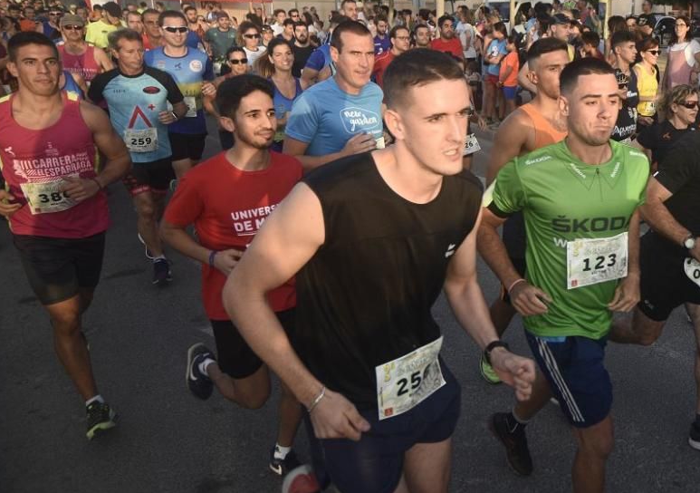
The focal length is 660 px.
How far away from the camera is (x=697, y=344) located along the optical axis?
3.16 m

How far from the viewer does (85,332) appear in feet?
16.0

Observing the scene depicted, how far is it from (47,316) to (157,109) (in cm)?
194

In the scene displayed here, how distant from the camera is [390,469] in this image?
204cm

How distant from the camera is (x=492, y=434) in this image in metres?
3.39

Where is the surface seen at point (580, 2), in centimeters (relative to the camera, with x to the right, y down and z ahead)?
(654, -694, 1840)

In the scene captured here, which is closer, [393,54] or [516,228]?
[516,228]

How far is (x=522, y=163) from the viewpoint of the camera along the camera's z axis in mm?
2688

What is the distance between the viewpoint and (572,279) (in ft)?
8.57

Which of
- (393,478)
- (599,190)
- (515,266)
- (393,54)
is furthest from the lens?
(393,54)

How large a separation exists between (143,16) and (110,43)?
177 inches

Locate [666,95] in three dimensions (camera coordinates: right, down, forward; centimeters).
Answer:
(254, -121, 522)

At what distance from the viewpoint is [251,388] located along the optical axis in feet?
10.6

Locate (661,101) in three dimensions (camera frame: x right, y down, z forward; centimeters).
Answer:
(257, -120, 536)

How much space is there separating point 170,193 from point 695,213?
22.2ft

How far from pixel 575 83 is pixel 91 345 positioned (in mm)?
3632

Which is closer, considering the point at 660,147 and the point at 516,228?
the point at 516,228

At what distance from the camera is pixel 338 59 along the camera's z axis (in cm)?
418

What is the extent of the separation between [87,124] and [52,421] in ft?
5.54

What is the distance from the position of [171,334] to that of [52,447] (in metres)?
1.30

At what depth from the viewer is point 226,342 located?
122 inches

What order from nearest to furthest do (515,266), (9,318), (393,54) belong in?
(515,266), (9,318), (393,54)

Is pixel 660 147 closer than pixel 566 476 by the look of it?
No
